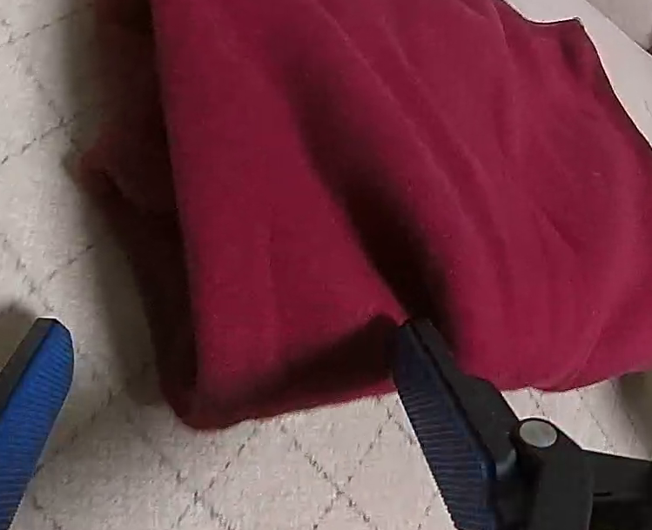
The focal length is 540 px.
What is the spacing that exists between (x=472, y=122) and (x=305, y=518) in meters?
0.147

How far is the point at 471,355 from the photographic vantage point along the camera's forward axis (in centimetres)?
13.7

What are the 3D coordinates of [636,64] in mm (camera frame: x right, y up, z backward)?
(403, 228, -562)

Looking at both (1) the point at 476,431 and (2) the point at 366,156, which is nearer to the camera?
(1) the point at 476,431

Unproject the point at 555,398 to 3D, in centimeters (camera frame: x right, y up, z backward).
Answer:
(10.9, -6.5, -23.3)

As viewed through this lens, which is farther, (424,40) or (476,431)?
(424,40)

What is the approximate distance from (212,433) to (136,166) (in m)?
0.073

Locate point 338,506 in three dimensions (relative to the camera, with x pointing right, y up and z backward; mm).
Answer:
(6, -73, -151)

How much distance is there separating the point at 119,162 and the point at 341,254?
0.061 m

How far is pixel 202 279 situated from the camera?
11.8 centimetres

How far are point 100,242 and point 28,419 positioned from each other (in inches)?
2.45

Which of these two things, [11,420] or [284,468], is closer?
[11,420]

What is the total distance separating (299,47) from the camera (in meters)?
0.132

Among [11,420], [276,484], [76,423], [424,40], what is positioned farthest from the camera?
[424,40]

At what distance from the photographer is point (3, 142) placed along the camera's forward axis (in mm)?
124

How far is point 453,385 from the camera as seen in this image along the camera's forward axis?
97 mm

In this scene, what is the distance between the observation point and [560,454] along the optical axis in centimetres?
7.6

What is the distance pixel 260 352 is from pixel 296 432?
41 millimetres

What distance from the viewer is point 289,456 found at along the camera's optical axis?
0.148 meters

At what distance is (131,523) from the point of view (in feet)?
0.380

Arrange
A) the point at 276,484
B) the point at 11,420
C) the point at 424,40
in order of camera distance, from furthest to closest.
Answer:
the point at 424,40, the point at 276,484, the point at 11,420

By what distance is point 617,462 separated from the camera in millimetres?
80
